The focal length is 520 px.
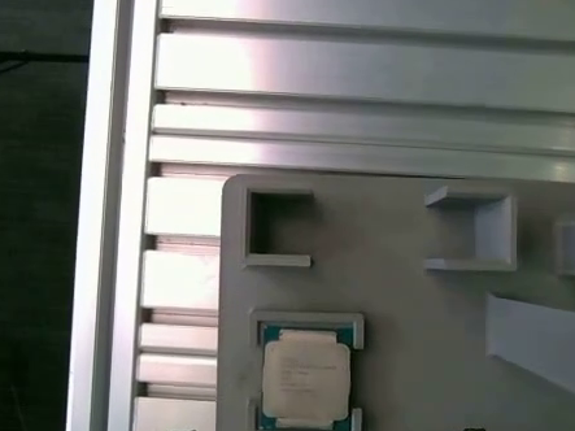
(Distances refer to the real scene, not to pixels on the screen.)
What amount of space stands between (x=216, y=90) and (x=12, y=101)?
3.501 ft

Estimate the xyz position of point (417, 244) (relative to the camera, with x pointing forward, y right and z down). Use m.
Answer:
(0.271, 0.069, 0.016)

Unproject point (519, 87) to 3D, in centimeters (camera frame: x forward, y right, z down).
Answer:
(28.3, 12.8, -7.0)

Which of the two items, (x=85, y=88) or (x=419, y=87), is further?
(x=85, y=88)

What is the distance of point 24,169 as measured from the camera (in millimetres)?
1155

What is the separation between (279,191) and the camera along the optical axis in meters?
0.237

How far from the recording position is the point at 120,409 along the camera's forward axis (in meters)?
0.274

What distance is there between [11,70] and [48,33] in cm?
12.0

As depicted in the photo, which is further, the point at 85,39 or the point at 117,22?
the point at 85,39

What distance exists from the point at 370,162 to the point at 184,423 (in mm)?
174

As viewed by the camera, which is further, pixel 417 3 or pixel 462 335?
pixel 417 3

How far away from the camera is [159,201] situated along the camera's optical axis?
0.929ft

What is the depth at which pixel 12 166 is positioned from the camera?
45.51 inches

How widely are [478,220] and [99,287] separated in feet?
0.675

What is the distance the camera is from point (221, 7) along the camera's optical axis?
0.952 feet

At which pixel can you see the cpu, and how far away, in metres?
(306, 377), 0.251 metres

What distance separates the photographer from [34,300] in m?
1.125

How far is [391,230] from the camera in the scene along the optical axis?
272 millimetres
